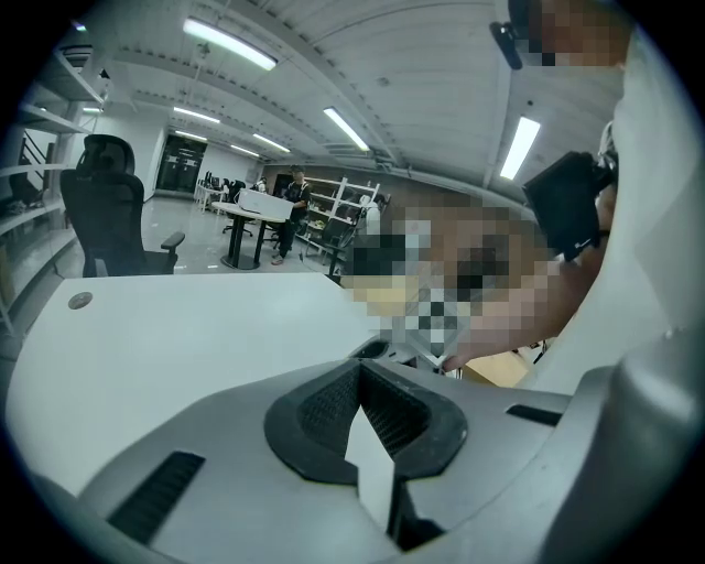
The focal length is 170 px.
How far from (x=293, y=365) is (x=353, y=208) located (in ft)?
13.641

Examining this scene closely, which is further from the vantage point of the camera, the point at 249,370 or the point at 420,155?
the point at 420,155

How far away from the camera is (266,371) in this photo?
21.2 cm

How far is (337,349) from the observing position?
318 mm

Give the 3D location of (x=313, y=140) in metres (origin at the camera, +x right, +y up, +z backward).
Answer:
(-1.086, 3.471, -3.389)

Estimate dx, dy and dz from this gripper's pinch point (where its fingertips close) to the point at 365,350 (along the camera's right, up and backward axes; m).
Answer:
(0.006, -0.063, -0.147)

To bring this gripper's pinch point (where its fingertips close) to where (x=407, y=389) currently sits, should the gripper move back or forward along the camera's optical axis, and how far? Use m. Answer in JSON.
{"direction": "back", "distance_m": 0.038}

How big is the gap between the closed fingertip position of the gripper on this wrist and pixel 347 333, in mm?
283

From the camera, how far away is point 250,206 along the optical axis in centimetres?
173.5

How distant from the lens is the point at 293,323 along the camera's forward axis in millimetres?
340

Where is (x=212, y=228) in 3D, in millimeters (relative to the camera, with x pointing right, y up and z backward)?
(-3161, 1102, -2883)

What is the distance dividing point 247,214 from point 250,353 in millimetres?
1908

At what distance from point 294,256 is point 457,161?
3.676m

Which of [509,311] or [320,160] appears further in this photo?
[320,160]

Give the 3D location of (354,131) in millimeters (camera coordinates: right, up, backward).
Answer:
(-46, 2500, -2277)

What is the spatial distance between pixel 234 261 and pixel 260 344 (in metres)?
2.162

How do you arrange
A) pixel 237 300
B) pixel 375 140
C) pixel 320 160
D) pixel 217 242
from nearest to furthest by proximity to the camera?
pixel 237 300
pixel 217 242
pixel 375 140
pixel 320 160

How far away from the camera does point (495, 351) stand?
17.8 centimetres

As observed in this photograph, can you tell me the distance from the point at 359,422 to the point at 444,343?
0.529 ft

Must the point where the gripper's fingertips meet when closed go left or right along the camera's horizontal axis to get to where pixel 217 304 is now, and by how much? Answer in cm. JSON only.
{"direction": "left", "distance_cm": 29.6}

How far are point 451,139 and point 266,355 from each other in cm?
334.8

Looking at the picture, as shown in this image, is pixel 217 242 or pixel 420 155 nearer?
pixel 217 242

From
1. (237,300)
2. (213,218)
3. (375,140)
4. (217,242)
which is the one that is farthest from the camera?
(213,218)

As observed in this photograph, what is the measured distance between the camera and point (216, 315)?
10.21 inches

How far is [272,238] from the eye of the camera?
3.454 meters

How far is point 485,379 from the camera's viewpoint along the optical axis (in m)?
0.377

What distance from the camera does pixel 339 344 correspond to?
33.7 cm
